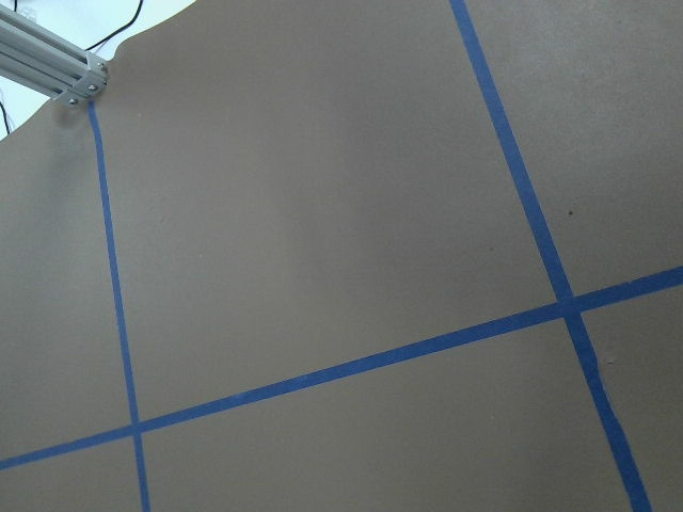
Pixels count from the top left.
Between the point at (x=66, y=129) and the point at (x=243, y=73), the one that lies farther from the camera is the point at (x=66, y=129).
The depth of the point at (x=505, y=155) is thirty-four centimetres.
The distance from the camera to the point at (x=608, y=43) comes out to thirty-two centimetres.
